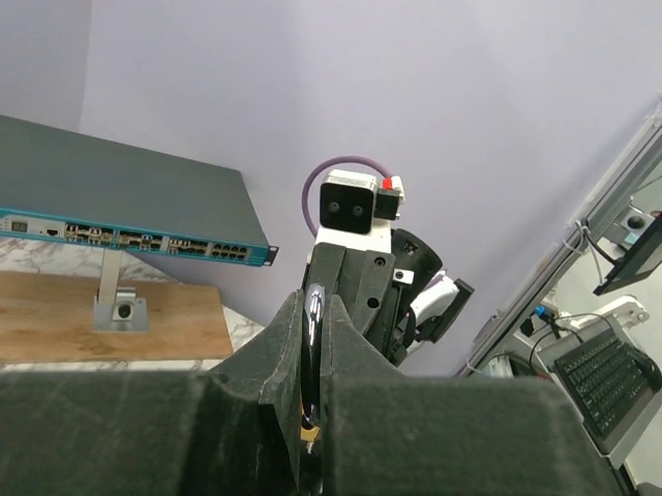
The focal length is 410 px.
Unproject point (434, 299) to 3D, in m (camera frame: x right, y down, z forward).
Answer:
(0.135, 0.062, 0.541)

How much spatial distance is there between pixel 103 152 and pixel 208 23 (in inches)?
12.70

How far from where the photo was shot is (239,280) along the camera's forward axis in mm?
994

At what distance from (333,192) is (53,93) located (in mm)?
880

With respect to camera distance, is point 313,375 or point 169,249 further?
point 169,249

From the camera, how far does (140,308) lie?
853mm

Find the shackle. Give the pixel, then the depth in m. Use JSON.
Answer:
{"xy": [313, 331], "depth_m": 0.119}

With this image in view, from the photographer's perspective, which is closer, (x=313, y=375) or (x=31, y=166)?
(x=313, y=375)

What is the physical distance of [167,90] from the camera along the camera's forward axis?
85.2 cm

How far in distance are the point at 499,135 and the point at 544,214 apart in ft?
0.57

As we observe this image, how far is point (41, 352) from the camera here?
691mm

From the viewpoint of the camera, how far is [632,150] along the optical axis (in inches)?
26.19

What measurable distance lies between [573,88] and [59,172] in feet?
2.76

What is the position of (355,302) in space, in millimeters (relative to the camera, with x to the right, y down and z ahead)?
(14, 31, 259)

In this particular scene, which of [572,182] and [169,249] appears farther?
[572,182]

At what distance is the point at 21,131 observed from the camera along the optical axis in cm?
66.3

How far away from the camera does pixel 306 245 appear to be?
0.92 metres

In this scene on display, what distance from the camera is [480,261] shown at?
0.83m
